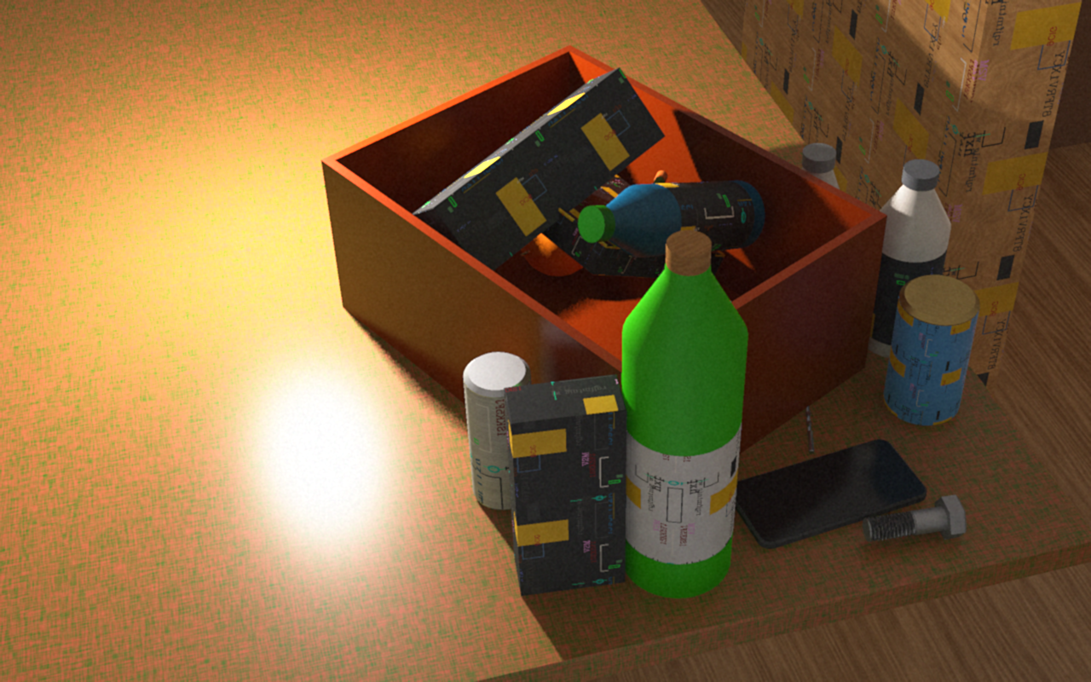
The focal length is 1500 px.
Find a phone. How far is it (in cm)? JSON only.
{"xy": [827, 493], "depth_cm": 124.2}
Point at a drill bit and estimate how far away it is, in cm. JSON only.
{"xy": [810, 431], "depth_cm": 130.3}
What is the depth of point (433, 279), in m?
1.286
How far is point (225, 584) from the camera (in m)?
1.196
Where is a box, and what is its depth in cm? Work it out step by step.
Position in the image: (568, 482)
Edges: (510, 488), (625, 481)
Size in the image = √((625 - 510)² + (488 - 481)²) = 115 px
True size ≈ 8.6 cm
Distance = focal length · true size / size in the image = 1500 · 8.6 / 115 = 112.2 cm
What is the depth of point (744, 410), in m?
1.260
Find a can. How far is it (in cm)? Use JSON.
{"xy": [491, 424], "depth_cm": 118.1}
